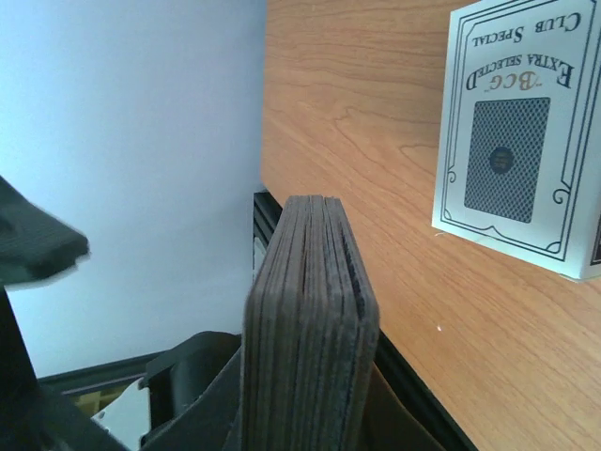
Question: Locate a deck and estimate the distance from the camera (metres). Don't guess: give "NOT_FOUND" if it isn't shown.
Answer: (x=311, y=319), 0.045 m

Question: depth of the spot at (x=307, y=167)
Measure in metres. Tell me briefly.
Answer: Close to 0.341 m.

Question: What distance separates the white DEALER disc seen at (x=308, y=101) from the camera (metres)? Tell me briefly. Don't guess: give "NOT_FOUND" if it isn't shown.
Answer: NOT_FOUND

Question: Need the farther of the spot at (x=60, y=354) and the spot at (x=573, y=216) from the camera. Tell me briefly.
Answer: The spot at (x=60, y=354) is the more distant one.

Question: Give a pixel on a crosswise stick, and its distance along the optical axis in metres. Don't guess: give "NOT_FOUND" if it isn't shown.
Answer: NOT_FOUND

